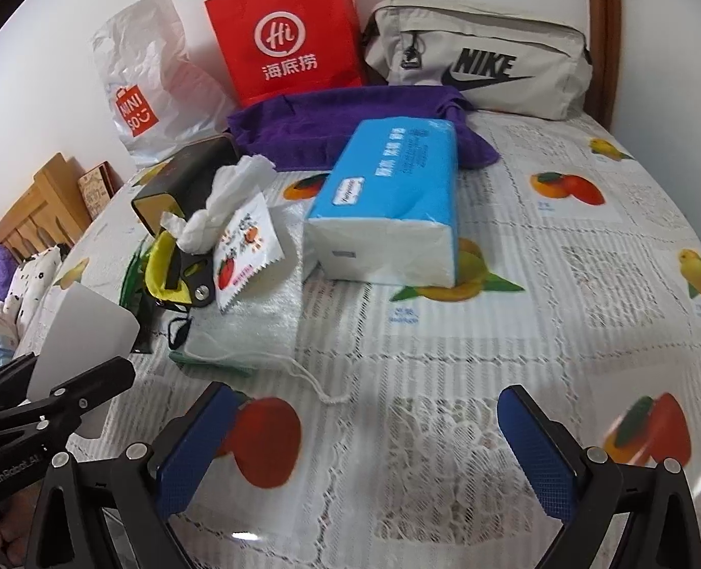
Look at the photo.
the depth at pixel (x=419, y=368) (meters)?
0.165 m
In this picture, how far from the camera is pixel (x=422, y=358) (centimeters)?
16.8 cm
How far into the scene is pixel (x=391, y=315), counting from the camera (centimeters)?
19.1 cm
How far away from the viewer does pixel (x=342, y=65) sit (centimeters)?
42.3 cm
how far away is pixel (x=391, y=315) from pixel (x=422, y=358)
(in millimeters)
35 mm
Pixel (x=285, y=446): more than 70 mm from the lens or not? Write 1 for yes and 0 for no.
1
